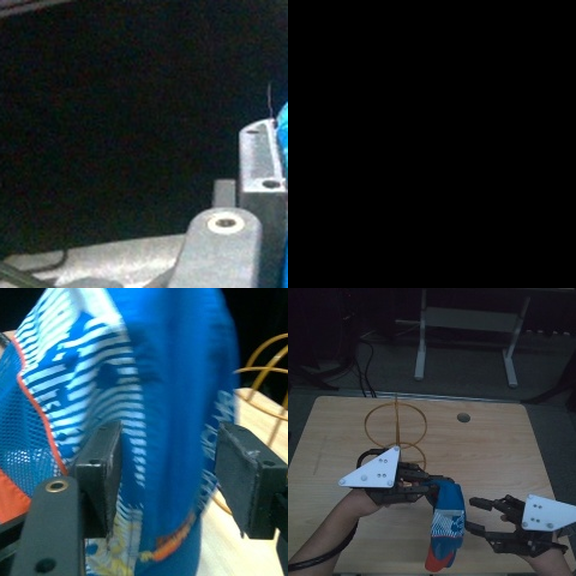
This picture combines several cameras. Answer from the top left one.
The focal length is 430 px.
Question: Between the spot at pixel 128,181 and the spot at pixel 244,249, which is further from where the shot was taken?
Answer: the spot at pixel 128,181

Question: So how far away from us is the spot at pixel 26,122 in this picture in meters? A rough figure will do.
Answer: The depth is 1.5 m.

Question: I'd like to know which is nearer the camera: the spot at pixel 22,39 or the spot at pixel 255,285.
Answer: The spot at pixel 255,285 is nearer the lens.

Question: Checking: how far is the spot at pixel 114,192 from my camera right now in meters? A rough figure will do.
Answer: It's roughly 1.6 m from the lens.

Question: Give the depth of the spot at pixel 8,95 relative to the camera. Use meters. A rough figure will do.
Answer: That's 1.5 m.

